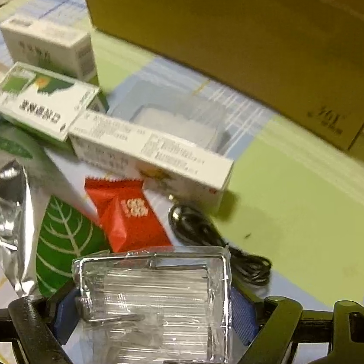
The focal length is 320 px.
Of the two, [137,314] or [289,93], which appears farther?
[289,93]

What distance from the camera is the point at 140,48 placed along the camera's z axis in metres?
0.358

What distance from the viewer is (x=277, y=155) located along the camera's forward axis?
0.277 m

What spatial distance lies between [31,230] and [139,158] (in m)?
0.089

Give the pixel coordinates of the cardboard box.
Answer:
(246, 18)

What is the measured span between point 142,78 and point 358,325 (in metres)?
0.308

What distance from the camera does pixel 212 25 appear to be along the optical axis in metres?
0.268

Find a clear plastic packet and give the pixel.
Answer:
(155, 308)

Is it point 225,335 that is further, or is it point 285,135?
point 285,135

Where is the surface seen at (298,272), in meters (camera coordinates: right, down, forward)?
(0.087, 0.065, 0.222)

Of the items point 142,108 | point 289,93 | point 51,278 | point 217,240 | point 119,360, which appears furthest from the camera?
point 142,108

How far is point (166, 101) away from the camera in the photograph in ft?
1.012

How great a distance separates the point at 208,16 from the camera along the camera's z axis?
0.861ft

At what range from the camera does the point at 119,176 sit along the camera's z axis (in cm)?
26.3

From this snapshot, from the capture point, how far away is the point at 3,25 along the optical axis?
28.1 centimetres

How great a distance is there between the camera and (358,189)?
0.259m

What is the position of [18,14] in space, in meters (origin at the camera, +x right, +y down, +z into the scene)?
(-0.255, -0.279, 0.426)

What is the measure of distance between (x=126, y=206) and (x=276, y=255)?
115 mm

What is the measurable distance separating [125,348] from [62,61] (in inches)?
9.90
